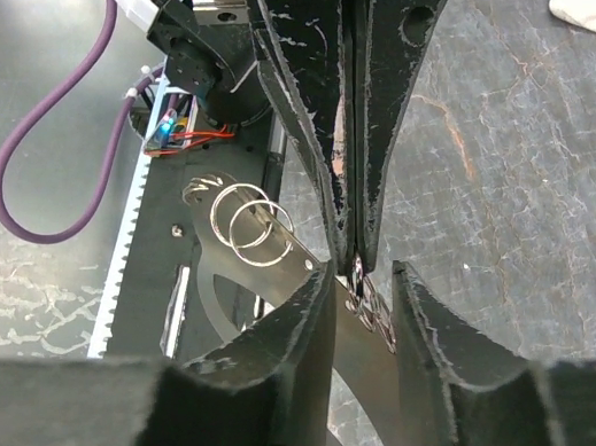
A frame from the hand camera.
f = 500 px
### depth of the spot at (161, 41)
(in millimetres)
The spot at (161, 41) sits about 363 mm away.

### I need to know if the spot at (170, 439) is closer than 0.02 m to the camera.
no

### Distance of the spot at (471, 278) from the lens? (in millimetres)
I'd say 385 mm.

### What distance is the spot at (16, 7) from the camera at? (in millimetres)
Depth: 552 mm.

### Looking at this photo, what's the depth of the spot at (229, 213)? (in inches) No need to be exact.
Maybe 7 in.

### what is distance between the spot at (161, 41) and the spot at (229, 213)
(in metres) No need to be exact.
Best guess: 0.23 m.

